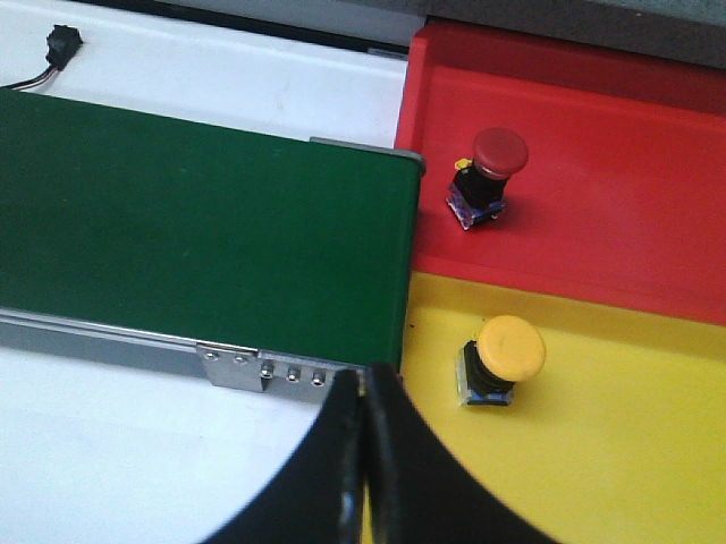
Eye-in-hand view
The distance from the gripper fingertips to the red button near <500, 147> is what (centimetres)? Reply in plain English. The gap from the gripper tips to the red button near <500, 147> is around 29.1 centimetres.
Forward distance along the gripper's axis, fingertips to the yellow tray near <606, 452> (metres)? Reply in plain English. In the pointing direction, the distance still to close between the jaws and the yellow tray near <606, 452> is 0.193 metres.
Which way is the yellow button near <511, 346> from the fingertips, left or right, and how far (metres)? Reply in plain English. Lining my fingers up with the yellow button near <511, 346> takes a sideways move of 0.080 metres to the right.
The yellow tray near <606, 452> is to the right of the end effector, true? yes
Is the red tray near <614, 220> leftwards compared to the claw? no
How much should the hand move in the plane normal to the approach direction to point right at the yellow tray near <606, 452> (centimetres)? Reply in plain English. To line the gripper up with the yellow tray near <606, 452> in its own frame, it should move 15.1 centimetres to the right and 16.8 centimetres down.
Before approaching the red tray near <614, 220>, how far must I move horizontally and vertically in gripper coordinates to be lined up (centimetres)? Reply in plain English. Aligning the claw with the red tray near <614, 220> in the end effector's frame takes 19.6 centimetres to the right and 5.7 centimetres down.
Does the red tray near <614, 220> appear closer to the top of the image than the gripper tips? Yes.
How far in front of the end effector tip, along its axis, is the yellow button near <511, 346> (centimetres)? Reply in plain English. Measured along the approach axis, the fingertips are short of the yellow button near <511, 346> by 17.6 centimetres.
